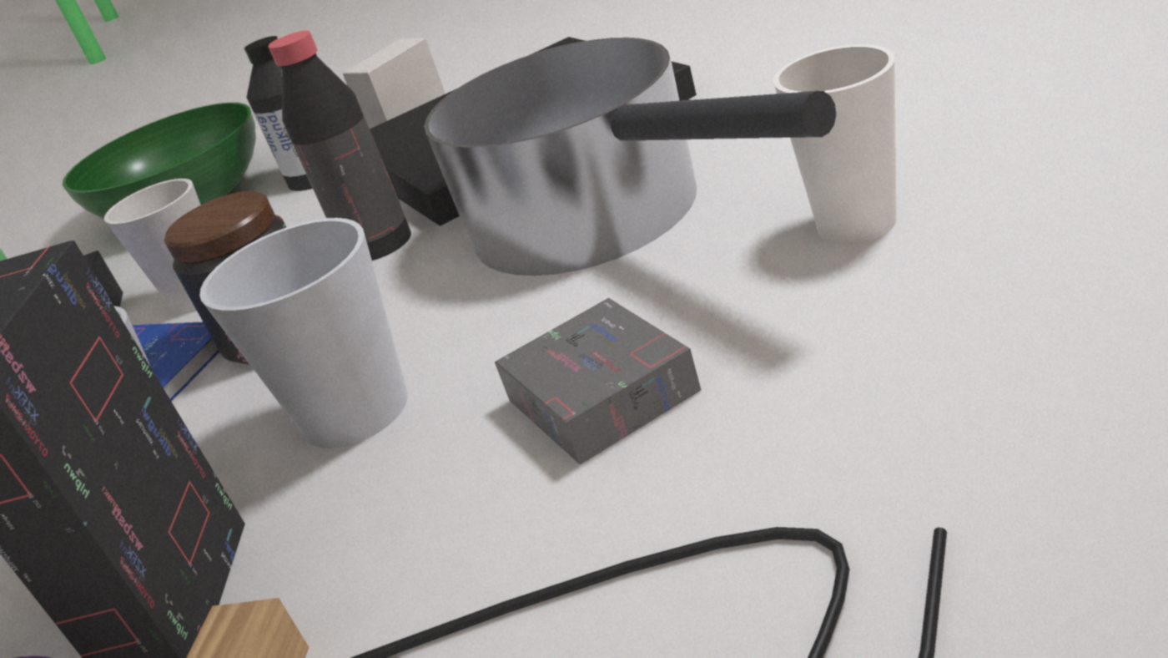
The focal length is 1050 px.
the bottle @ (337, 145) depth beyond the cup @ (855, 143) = 159 millimeters.
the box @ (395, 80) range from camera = 973 millimeters.
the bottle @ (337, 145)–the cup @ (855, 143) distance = 358 millimeters.
